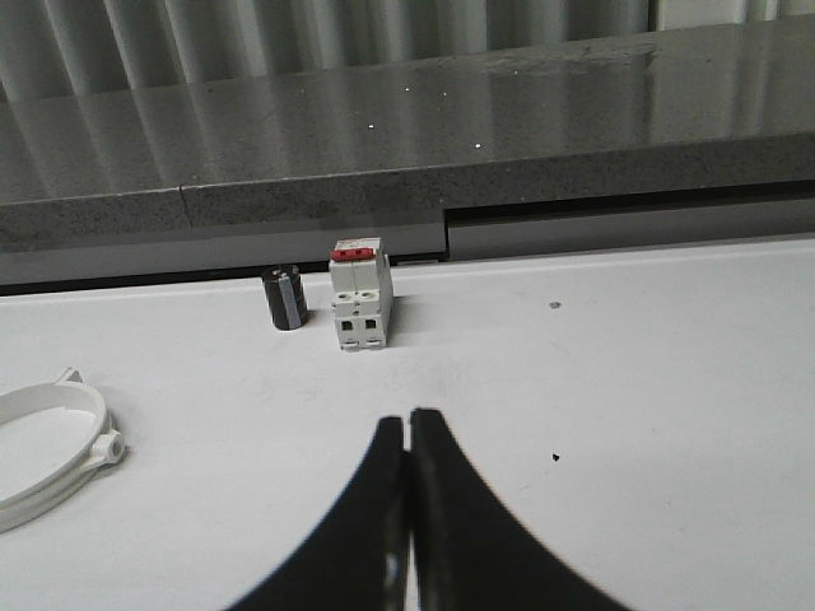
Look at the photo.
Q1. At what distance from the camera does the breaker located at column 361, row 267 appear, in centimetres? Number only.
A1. 45.3

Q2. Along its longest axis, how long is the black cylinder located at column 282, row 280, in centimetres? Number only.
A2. 5.2

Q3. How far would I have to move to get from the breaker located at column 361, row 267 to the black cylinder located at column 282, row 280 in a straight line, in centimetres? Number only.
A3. 7.2

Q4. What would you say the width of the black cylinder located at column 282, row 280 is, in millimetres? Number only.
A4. 28

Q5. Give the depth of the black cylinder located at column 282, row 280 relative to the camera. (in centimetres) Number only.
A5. 48.5

